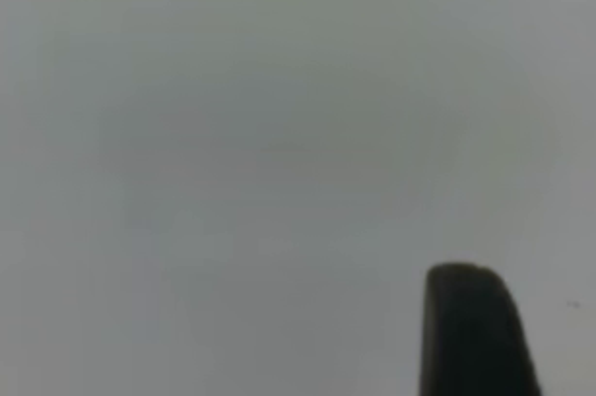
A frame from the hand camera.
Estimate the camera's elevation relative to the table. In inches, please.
18.7 in
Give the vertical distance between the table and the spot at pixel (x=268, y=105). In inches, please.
0.0 in
